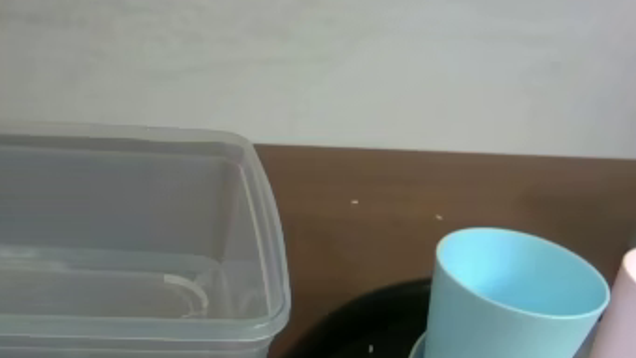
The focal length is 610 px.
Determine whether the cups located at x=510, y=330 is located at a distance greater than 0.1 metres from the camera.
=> yes
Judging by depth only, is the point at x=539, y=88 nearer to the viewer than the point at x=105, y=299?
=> no
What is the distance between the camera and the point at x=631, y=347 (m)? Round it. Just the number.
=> 0.32
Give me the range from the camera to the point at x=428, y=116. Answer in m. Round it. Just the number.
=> 0.68
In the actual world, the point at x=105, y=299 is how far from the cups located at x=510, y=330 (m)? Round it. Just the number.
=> 0.24
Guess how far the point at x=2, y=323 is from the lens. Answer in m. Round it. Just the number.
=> 0.21
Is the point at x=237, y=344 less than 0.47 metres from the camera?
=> yes
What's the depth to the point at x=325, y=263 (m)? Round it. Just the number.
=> 0.46
